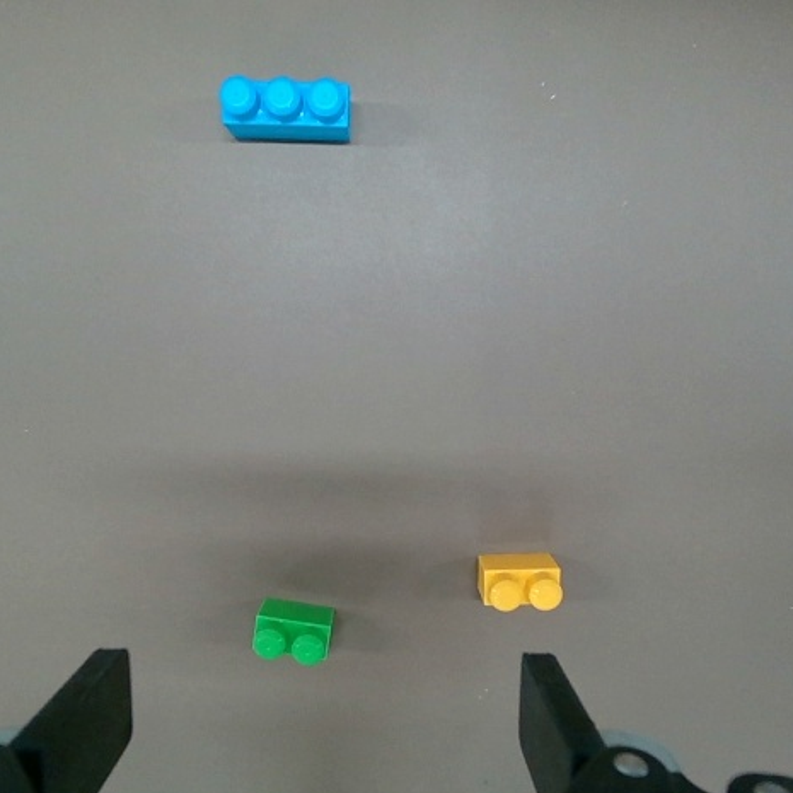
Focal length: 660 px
- Horizontally in the frame, is the hand to the right or left of the glossy yellow block seen at (514, 580)?
- Left.
- In the picture, does the path from the glossy yellow block seen at (514, 580) to the blue brick seen at (283, 109) go down or up?
- Up.
- which way does the glossy yellow block seen at (514, 580) need to move to get to the green two-stud brick seen at (290, 626)? left or right?
- Left.
- Picture-wise, is the green two-stud brick seen at (290, 626) up or down from the blue brick seen at (283, 109)?
- Down.
- If the gripper moves 490 mm forward, will its fingertips overshoot the blue brick seen at (283, 109)? Yes or no?
- Yes.
